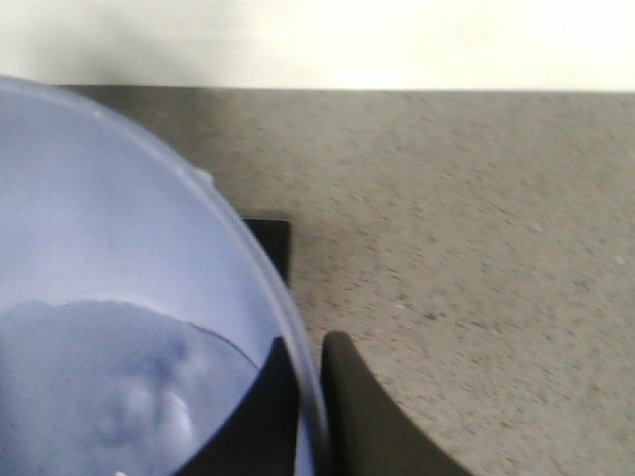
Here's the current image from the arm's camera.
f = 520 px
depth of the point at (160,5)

0.334 meters

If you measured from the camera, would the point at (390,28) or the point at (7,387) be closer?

the point at (7,387)

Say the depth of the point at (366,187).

0.360 meters

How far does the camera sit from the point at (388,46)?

0.372 meters

